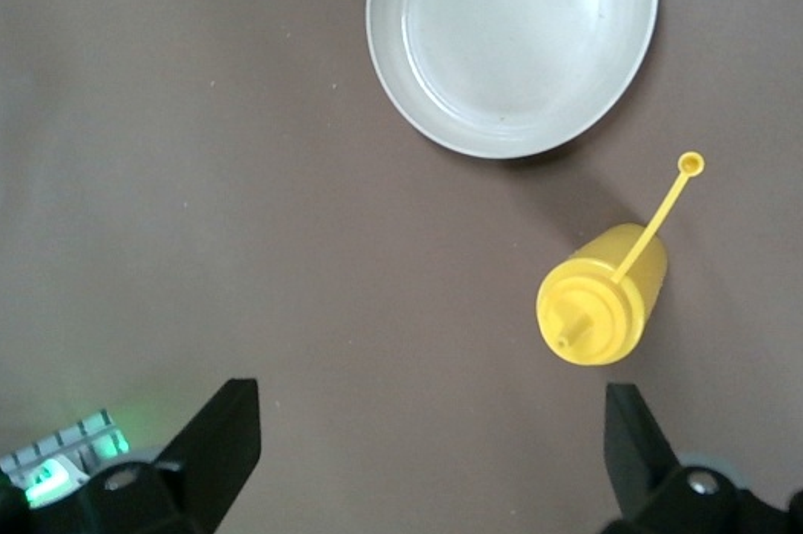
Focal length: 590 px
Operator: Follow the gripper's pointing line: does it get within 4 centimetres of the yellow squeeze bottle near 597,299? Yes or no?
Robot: No.
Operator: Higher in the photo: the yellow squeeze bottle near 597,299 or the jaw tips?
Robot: The yellow squeeze bottle near 597,299.
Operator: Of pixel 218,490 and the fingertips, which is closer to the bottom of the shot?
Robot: Pixel 218,490.
